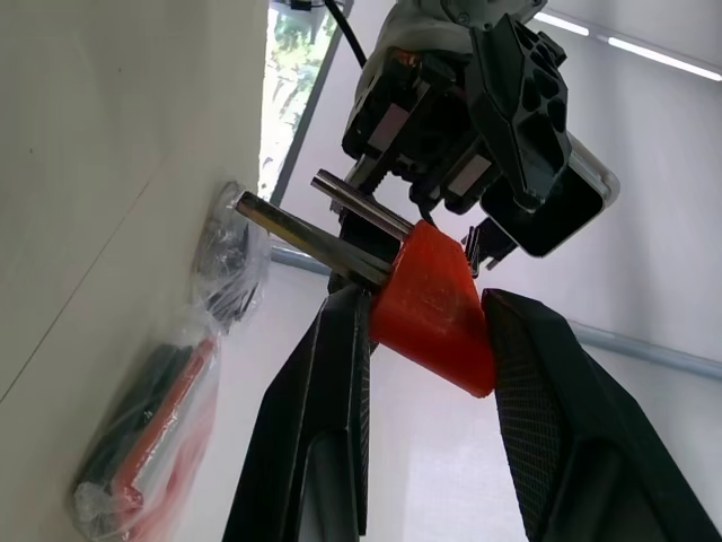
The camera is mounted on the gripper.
Input: Depth reading at the spot at pixel (344,314) in centimeters?
Output: 8.3 cm
Input: The holder at (433,307) is less than 5 cm from camera, true? (Y/N)
Output: N
Input: depth of the spot at pixel (260,80) relative to the spot at pixel (458,357), how much more
(Unit: centimeters)
Output: 52.1 cm
Input: The holder at (433,307) to the spot at pixel (260,80), how far in centimeters?
Output: 60.0 cm
Input: Distance between the spot at pixel (512,67) and the spot at pixel (458,357) please
(Unit: centimeters)
Output: 7.7 cm
Input: Work out which of the spot at pixel (557,409) and the spot at pixel (512,67) is closer to the camera.
Output: the spot at pixel (557,409)
Input: Depth reading at the spot at pixel (493,124) in centimeters?
Output: 10.8 cm
